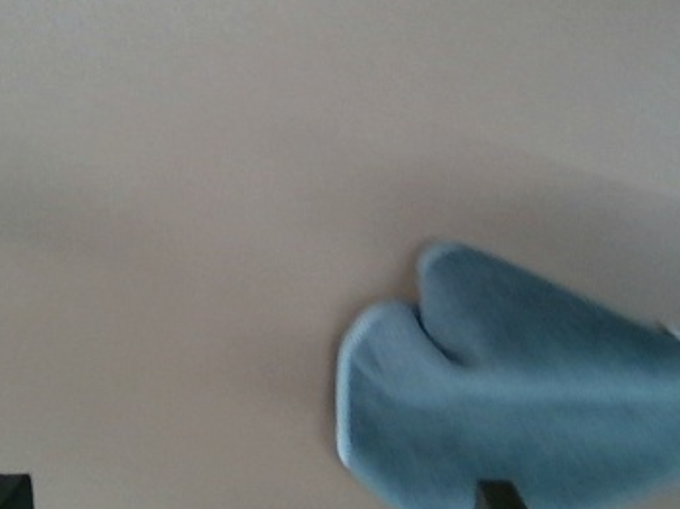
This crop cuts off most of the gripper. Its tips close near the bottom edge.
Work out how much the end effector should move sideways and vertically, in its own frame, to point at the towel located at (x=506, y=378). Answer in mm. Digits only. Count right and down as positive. [+107, +39]
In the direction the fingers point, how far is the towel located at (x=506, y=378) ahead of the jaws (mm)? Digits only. 194
